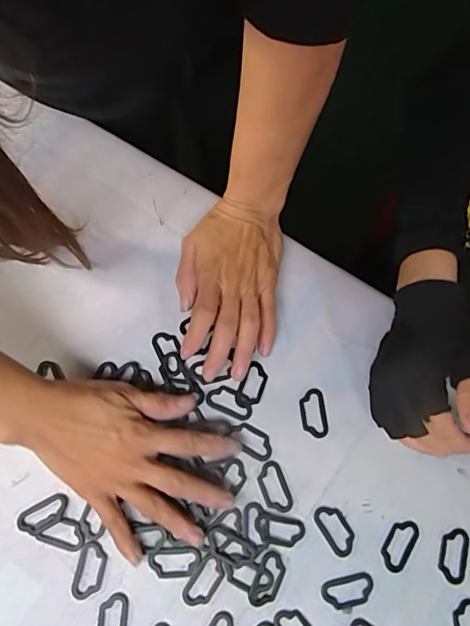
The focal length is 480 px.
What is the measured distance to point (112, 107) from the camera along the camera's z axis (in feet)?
1.55

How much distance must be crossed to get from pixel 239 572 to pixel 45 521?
0.15 metres

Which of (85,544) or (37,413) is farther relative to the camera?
(85,544)

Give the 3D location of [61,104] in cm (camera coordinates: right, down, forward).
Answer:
(-15.6, -18.8, 43.0)

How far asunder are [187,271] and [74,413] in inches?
5.62

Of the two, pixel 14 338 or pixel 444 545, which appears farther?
pixel 14 338

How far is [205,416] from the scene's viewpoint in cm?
38.8

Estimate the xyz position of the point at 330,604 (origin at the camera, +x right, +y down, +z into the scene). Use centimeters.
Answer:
(7.1, 21.7, 35.5)

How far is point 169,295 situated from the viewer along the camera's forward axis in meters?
0.41

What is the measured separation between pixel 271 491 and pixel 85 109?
38.5cm

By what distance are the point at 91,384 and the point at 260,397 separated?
13.3cm

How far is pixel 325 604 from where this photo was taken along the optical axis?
355 millimetres

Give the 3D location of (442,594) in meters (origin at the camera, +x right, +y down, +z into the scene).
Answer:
(0.156, 0.212, 0.358)

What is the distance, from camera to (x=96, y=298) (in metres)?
0.41

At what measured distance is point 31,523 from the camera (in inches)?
14.43

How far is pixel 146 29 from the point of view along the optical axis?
1.168 feet

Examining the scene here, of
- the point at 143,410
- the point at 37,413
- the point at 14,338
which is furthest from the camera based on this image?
the point at 14,338

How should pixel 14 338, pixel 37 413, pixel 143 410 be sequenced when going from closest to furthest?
pixel 37 413
pixel 143 410
pixel 14 338

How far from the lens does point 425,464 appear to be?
379 mm

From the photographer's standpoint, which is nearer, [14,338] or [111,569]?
[111,569]

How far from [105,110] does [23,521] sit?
0.38 meters

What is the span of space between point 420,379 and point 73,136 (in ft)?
1.23

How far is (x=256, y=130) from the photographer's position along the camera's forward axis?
0.33m
